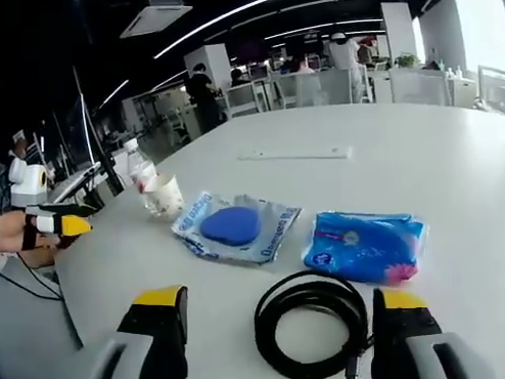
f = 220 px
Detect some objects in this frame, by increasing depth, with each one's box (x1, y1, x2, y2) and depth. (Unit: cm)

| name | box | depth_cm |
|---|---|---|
| blue tissue pack | [304, 212, 426, 284] | 23.1 |
| white blue plastic packet | [172, 192, 302, 264] | 31.0 |
| blue oval object | [199, 207, 261, 246] | 32.5 |
| paper cup | [143, 174, 183, 221] | 35.1 |
| clear plastic bottle | [124, 138, 157, 214] | 37.2 |
| white ruler | [237, 145, 353, 161] | 53.2 |

